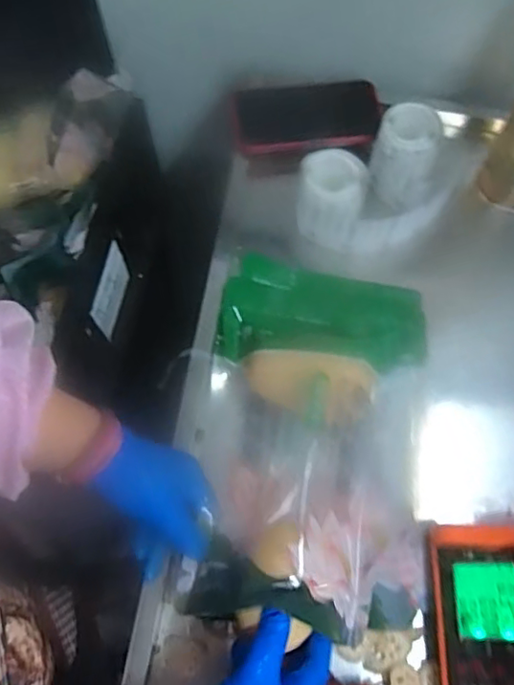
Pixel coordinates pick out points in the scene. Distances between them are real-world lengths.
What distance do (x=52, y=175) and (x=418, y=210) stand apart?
1.214 ft

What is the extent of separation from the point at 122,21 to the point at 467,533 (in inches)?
31.92

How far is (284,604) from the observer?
43.6cm

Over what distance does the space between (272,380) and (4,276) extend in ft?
0.899

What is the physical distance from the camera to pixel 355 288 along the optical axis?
619mm

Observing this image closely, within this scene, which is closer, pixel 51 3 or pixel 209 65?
pixel 209 65

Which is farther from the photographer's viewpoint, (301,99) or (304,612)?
(301,99)

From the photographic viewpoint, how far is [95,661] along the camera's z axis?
1.170 metres

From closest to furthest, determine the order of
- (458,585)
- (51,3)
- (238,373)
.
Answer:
(458,585) < (238,373) < (51,3)

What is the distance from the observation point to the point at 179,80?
0.886 meters

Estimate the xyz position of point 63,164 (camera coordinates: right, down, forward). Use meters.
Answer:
(-0.199, -0.184, 0.628)

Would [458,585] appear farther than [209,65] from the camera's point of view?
No

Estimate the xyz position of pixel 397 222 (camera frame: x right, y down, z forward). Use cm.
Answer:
(14.5, -12.2, 60.1)

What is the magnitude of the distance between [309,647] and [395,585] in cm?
11.2

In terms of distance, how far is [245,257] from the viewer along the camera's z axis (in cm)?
61.6

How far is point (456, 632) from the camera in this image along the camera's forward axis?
47.5 cm

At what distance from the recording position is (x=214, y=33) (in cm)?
82.4

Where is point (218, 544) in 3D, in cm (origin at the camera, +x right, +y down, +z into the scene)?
(-3.0, 16.3, 46.8)

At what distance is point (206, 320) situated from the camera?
586 mm

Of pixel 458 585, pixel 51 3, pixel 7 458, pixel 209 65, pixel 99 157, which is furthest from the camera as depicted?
pixel 51 3

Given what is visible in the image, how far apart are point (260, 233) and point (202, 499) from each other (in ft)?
1.057

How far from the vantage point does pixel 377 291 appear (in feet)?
2.019

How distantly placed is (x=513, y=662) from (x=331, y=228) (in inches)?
16.78
